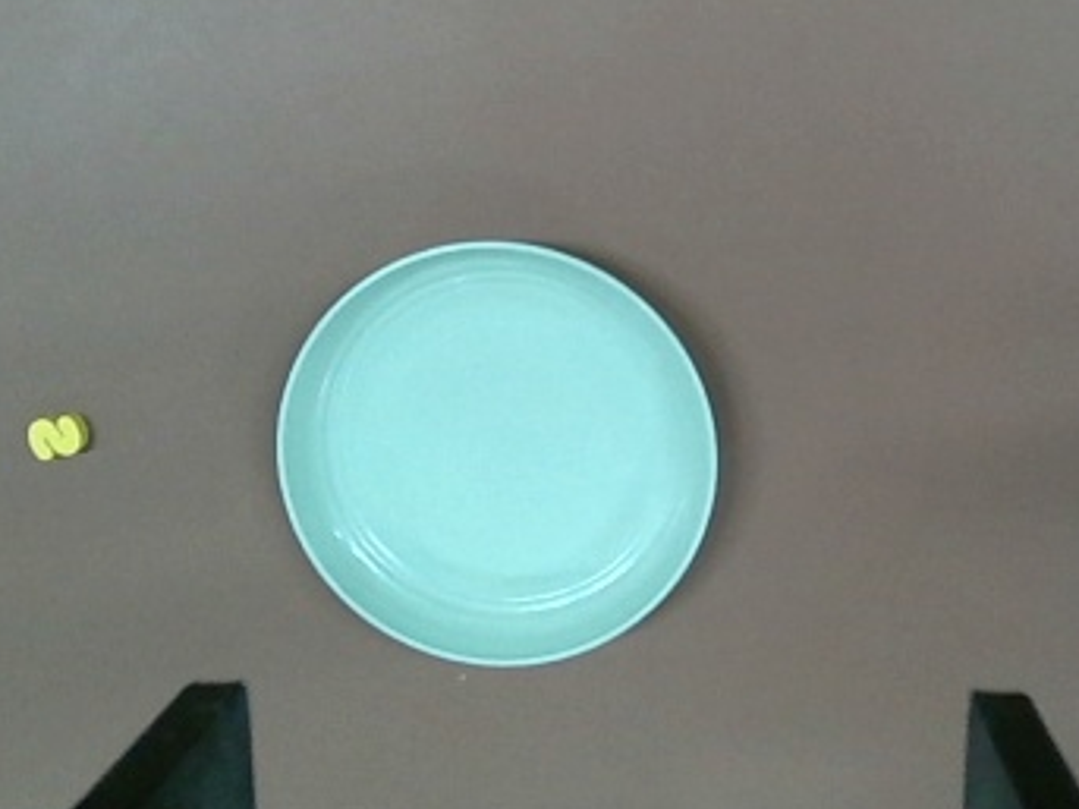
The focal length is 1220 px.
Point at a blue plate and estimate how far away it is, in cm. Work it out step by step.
Pixel: (498, 451)
Endpoints: (278, 453), (715, 453)
Apparent span = 715 − 278 = 437 px
Real span ≈ 19.9 cm
Distance = focal length × real span ÷ apparent span = 1220 × 19.9 ÷ 437 = 55.6 cm
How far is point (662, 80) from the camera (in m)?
0.544
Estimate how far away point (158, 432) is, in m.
0.576
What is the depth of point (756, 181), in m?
0.550
